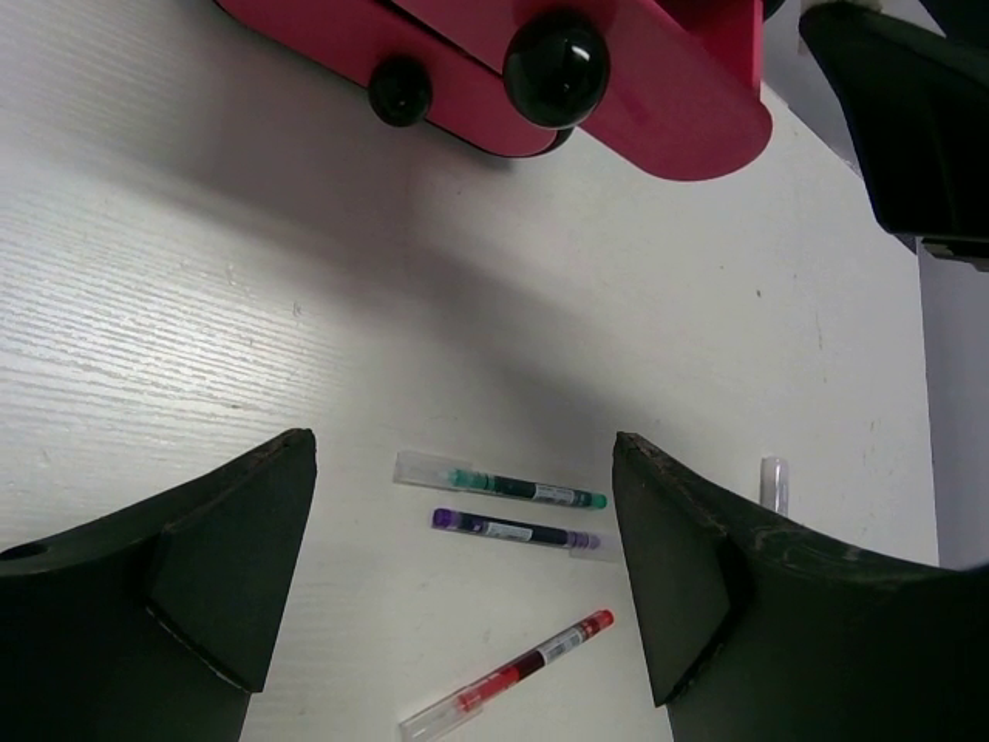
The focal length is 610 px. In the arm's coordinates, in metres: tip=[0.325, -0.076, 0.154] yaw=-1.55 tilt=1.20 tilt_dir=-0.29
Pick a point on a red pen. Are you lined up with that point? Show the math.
Red pen: pixel (461, 704)
Where the gripper would land if lowered straight down: (266, 470)
Error right in the image ≈ 0.103 m
Error up in the image ≈ -0.110 m
Image right, in the arm's axes = (cos(yaw), sin(yaw)) = (cos(-1.55), sin(-1.55)) = (0.021, -1.000)
Image up, in the arm's axes = (-sin(yaw), cos(yaw)) = (1.000, 0.021)
Move = error right · image right + error up · image up = 0.103 · (0.021, -1.000) + (-0.110) · (1.000, 0.021) = (-0.108, -0.105) m
Goal = tip + move = (0.325, -0.076) + (-0.108, -0.105) = (0.217, -0.181) m
Length of the move = √((-0.108)² + (-0.105)²) = 0.151 m
Lined up (within 0.02 m)? 0.151 ≥ 0.02, so no
